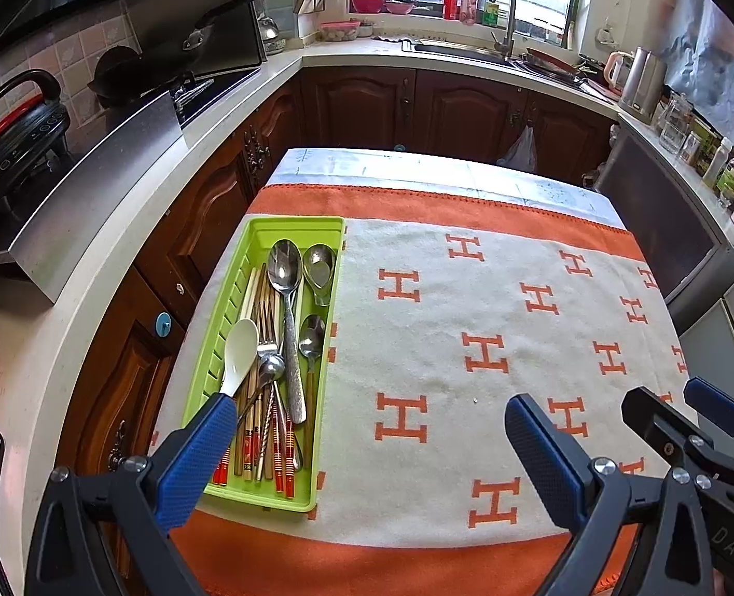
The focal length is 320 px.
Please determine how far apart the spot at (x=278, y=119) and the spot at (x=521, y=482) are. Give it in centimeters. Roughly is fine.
91

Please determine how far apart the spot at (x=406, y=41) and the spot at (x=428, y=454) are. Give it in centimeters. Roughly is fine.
132

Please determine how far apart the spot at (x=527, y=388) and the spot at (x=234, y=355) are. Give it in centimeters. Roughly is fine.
29

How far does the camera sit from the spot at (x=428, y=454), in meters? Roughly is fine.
0.25

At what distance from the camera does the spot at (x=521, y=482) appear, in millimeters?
231

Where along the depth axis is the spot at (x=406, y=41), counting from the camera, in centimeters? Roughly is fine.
93

